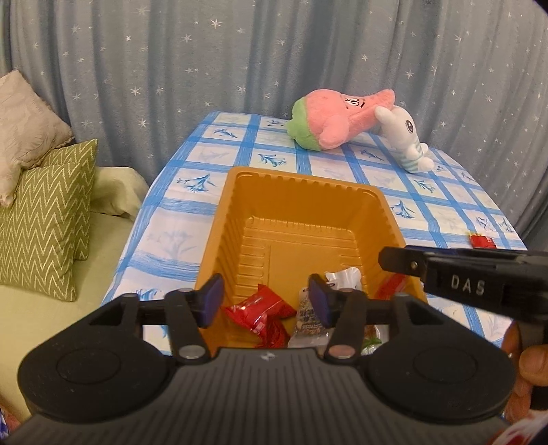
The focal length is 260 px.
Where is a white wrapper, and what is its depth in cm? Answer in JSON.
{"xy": [343, 277], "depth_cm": 26.6}
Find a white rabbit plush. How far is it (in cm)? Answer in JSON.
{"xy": [408, 140], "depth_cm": 46.1}
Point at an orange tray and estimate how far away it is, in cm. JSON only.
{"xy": [301, 192], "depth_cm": 33.5}
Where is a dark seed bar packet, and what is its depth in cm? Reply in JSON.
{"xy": [307, 320], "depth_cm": 21.5}
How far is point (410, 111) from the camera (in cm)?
66.0
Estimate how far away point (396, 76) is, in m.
0.607
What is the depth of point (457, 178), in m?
0.556
